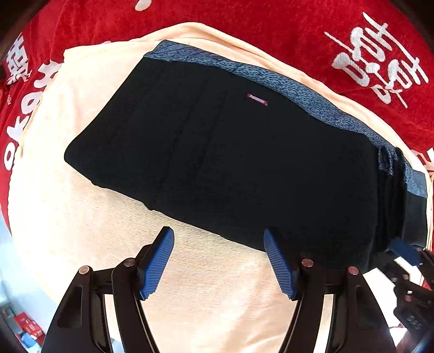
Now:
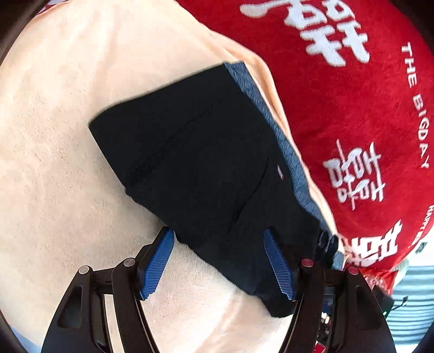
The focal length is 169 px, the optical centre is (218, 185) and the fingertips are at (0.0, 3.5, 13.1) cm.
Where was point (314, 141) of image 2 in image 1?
[303, 49]
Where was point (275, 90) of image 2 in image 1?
[223, 34]
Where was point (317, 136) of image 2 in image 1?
[300, 42]
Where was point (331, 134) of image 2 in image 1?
[311, 30]
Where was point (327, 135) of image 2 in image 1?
[310, 34]
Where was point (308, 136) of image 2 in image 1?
[293, 48]
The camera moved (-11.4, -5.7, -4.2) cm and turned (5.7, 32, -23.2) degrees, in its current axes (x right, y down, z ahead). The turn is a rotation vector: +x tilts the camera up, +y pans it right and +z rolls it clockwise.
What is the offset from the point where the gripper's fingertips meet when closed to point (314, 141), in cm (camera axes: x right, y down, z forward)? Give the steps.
In image 1: (303, 49)
Lens distortion: too large to triangulate
Estimated depth ≈ 27.7 cm
Right of the camera ≈ 18.3 cm
Down from the camera ≈ -8.4 cm
Offset = (right, down, depth) - fingertips = (18.3, -8.4, 27.7) - (0.0, 3.5, 13.1) = (18.3, -11.9, 14.6) cm
Would closing now pinch that exact spot? no
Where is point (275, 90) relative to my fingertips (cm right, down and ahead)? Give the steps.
In image 1: (223, 34)
Lens distortion: too large to triangulate
Estimated depth ≈ 23.4 cm
Right of the camera ≈ 9.2 cm
Down from the camera ≈ -15.5 cm
Offset = (right, down, depth) - fingertips = (9.2, -15.5, 23.4) - (0.0, 3.5, 13.1) = (9.2, -19.0, 10.3) cm
Would closing now pinch that exact spot? no
